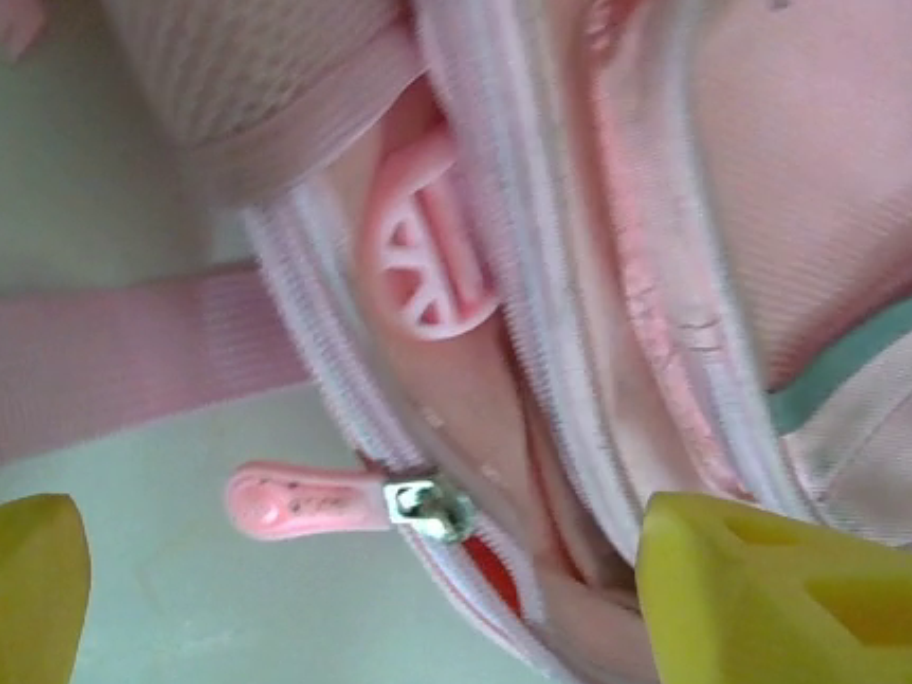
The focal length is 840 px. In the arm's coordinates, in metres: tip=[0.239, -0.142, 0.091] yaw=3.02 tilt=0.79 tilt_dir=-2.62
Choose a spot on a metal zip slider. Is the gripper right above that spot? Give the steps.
Metal zip slider: pixel (288, 488)
Where the gripper would land: (111, 421)
Error right in the image ~ 0.025 m
Error up in the image ~ -0.012 m
Image right, in the arm's axes = (cos(yaw), sin(yaw)) = (cos(3.02), sin(3.02)) = (-0.993, 0.121)
Image up, in the arm's axes = (-sin(yaw), cos(yaw)) = (-0.121, -0.993)
Move = error right * image right + error up * image up = 0.025 * (-0.993, 0.121) + (-0.012) * (-0.121, -0.993) = (-0.023, 0.015) m
New position = tip + move = (0.239, -0.142) + (-0.023, 0.015) = (0.216, -0.127) m
Length of the move = sqrt((-0.023)**2 + 0.015**2) = 0.027 m
Lined up (within 0.02 m)? 0.027 >= 0.02, so no
